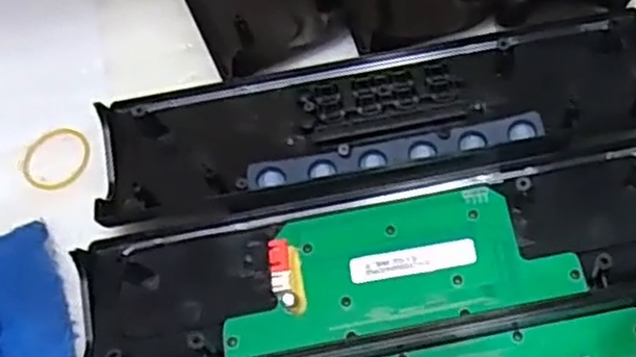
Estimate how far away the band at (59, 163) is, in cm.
33.4
